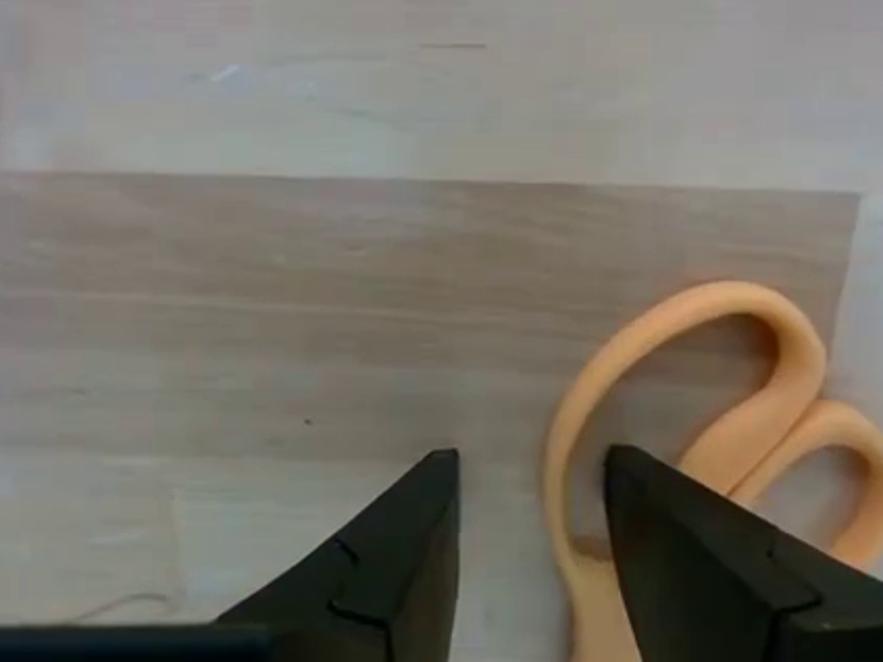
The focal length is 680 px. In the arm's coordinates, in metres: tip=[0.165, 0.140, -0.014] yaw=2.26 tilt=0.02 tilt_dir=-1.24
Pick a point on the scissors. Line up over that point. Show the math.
Scissors: pixel (779, 425)
Spot straight below the gripper: (546, 476)
Gap right in the picture: about 0.037 m
Gap up in the picture: about 0.010 m
Picture right, in the arm's axes = (cos(yaw), sin(yaw)) = (cos(2.26), sin(2.26)) = (-0.636, 0.772)
Picture up, in the arm's axes = (-sin(yaw), cos(yaw)) = (-0.772, -0.636)
Move = gap right * picture right + gap up * picture up = 0.037 * (-0.636, 0.772) + 0.010 * (-0.772, -0.636) = (-0.031, 0.022) m
Goal = tip + move = (0.165, 0.140) + (-0.031, 0.022) = (0.134, 0.162) m
Distance to move = sqrt((-0.031)^2 + 0.022^2) = 0.038 m
Lined up before moving (within 0.02 m)? 0.038 >= 0.02, so no
